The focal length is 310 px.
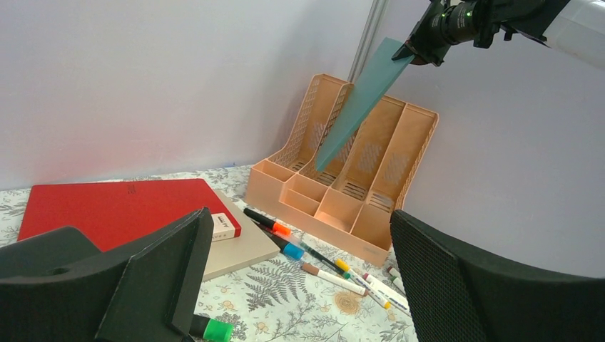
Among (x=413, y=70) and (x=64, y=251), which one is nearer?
(x=64, y=251)

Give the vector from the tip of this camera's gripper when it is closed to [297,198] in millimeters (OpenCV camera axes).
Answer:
(-11, 33, 516)

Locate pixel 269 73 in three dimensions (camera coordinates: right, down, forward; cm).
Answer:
(-8.6, -25.1, 75.8)

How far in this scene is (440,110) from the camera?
2.623 feet

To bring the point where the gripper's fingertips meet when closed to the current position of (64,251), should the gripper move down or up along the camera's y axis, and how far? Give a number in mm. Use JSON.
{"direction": "down", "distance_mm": 40}

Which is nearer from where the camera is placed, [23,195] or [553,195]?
[23,195]

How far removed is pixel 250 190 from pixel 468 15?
50.3 centimetres

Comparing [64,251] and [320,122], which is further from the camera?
[320,122]

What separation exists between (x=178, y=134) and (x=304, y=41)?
388 millimetres

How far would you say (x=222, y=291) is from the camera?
0.46 meters

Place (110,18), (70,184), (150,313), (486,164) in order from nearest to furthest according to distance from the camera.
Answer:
(150,313)
(110,18)
(70,184)
(486,164)

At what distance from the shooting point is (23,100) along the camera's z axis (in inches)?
18.93

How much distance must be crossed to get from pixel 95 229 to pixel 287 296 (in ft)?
1.04

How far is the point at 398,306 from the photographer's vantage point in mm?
529

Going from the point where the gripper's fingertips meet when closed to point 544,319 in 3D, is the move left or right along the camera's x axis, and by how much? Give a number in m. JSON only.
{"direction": "right", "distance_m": 0.045}

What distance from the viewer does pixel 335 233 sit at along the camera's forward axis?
629 mm

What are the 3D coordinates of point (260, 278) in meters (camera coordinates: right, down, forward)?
(-0.071, 0.172, 0.505)

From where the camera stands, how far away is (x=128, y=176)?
0.66 metres

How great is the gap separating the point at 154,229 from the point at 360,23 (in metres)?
0.77

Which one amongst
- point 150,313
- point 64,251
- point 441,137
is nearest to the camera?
point 150,313

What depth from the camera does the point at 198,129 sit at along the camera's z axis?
2.322 feet

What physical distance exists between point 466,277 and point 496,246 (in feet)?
2.63

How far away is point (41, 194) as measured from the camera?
52.6 centimetres

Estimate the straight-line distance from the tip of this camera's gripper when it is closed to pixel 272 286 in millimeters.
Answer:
389

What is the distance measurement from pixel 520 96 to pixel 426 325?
0.76 meters

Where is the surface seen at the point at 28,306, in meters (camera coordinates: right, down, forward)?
(-0.046, 0.022, 0.051)

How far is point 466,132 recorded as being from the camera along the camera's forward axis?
0.76m
